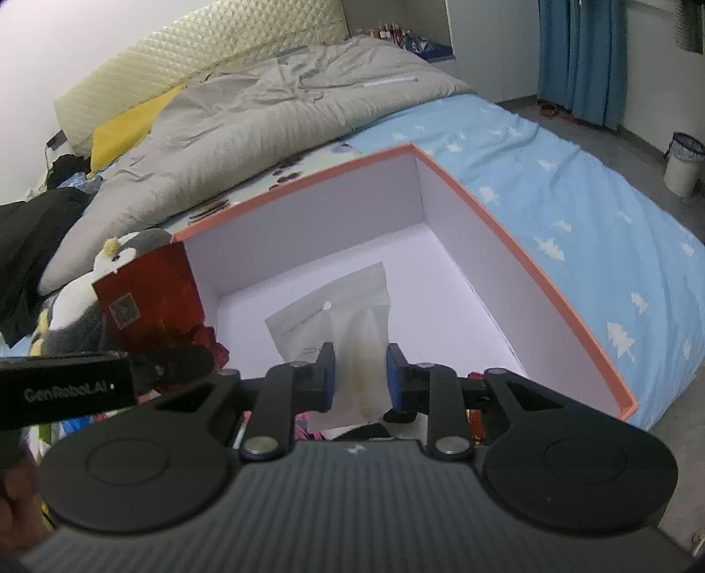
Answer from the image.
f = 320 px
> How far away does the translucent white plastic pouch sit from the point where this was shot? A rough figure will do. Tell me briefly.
147 mm or so.
